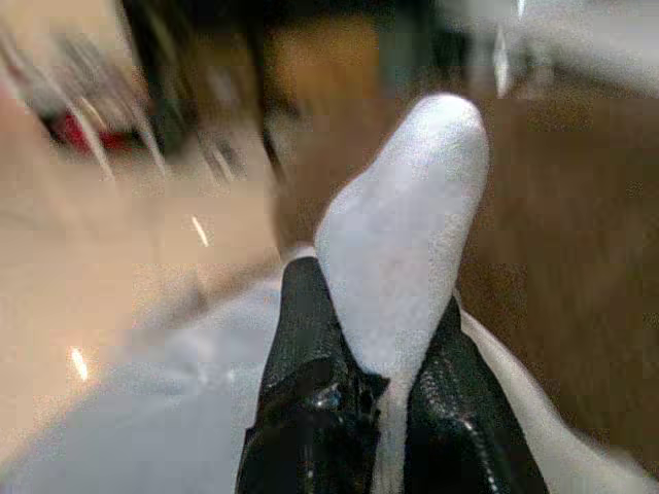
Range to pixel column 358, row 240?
6.6 cm.
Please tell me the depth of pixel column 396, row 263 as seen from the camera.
6.2 cm.
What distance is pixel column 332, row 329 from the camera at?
6.5 cm.
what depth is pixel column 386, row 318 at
6.1 cm.
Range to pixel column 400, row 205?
6.3 cm.
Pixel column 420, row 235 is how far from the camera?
6.2 cm.
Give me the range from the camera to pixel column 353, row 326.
6.3 cm.
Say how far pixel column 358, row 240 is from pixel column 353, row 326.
1.4 cm.
